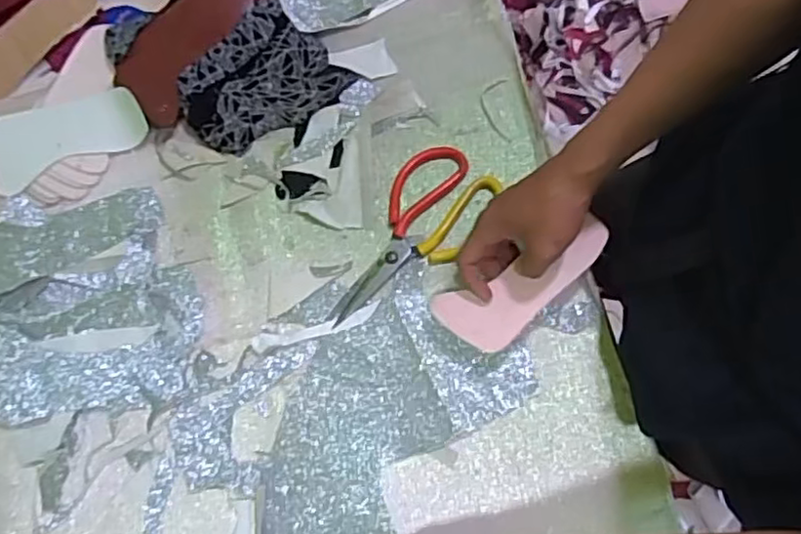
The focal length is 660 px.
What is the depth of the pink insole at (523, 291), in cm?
58.6
